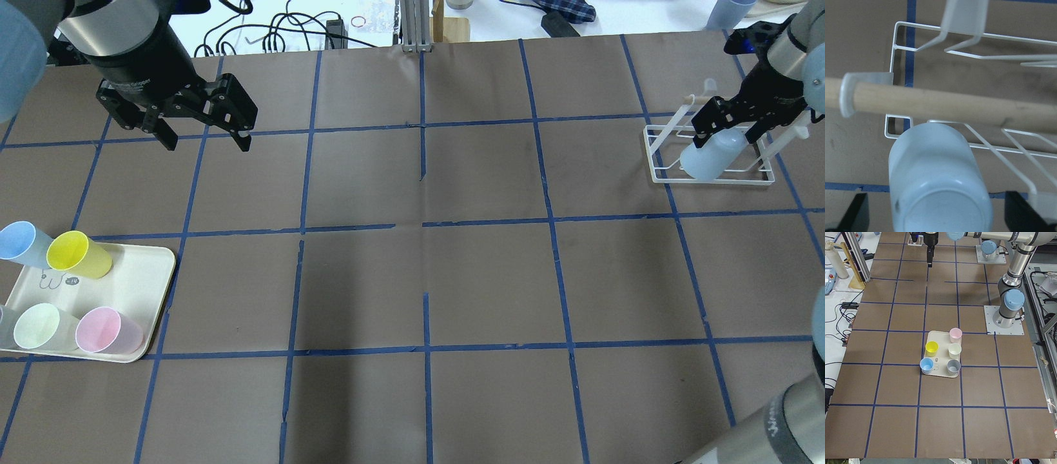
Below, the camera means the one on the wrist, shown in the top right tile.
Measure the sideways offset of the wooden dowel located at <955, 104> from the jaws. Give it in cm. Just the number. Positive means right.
+0.4

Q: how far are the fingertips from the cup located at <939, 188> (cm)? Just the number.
4.6

